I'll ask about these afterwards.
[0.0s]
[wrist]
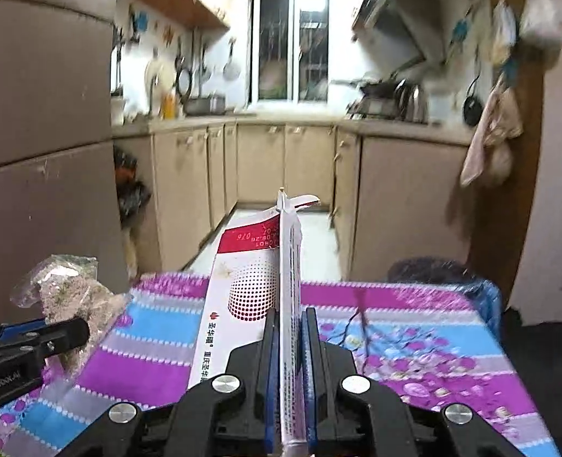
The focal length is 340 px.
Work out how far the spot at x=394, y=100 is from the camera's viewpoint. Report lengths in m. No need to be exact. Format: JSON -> {"value_m": 1.5}
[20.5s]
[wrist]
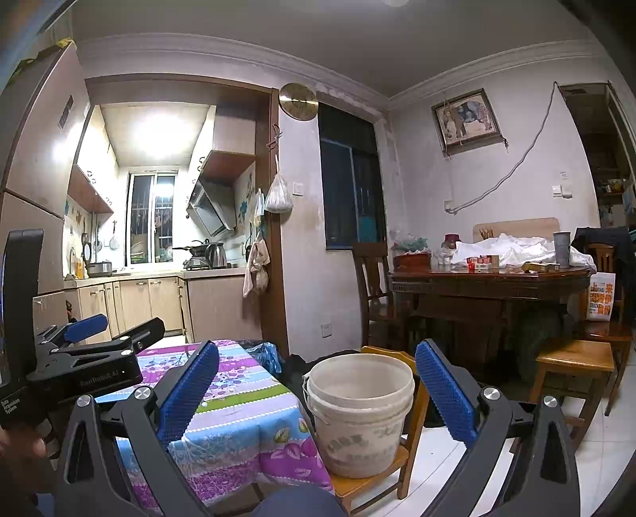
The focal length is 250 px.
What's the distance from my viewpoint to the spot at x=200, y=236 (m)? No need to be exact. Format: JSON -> {"value_m": 3.2}
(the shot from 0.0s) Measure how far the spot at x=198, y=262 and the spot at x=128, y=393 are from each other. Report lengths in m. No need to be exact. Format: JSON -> {"value_m": 1.6}
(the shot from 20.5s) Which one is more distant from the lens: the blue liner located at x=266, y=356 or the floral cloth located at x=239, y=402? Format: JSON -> {"value": "blue liner"}
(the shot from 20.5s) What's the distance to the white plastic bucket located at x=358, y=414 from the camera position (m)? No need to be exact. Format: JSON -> {"value_m": 0.4}
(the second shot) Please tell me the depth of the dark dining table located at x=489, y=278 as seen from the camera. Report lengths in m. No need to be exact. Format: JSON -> {"value_m": 0.6}
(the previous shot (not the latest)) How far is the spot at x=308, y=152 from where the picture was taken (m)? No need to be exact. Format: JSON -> {"value_m": 2.7}
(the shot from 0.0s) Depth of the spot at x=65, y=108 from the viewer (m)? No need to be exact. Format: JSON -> {"value_m": 0.6}
